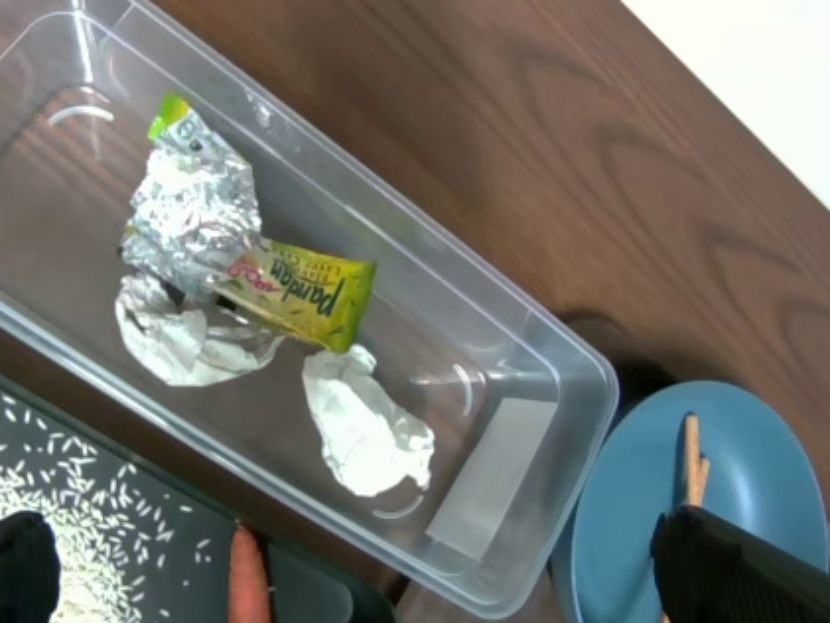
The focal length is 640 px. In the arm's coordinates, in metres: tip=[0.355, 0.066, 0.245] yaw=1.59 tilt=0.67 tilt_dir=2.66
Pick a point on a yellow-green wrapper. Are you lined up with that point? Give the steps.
Yellow-green wrapper: at (300, 286)
Spot straight below the gripper: (177, 438)
Error right in the image ≈ 0.055 m
Error up in the image ≈ 0.075 m
Image right, in the arm's axes = (cos(yaw), sin(yaw)) = (cos(1.59), sin(1.59)) = (-0.019, 1.000)
Image up, in the arm's axes = (-sin(yaw), cos(yaw)) = (-1.000, -0.019)
Move = error right · image right + error up · image up = 0.055 · (-0.019, 1.000) + 0.075 · (-1.000, -0.019) = (-0.076, 0.054) m
Goal = tip + move = (0.355, 0.066) + (-0.076, 0.054) = (0.279, 0.120) m
Distance to move = √((-0.076)² + 0.054²) = 0.093 m
Lined up (within 0.02 m)? 0.093 ≥ 0.02, so no
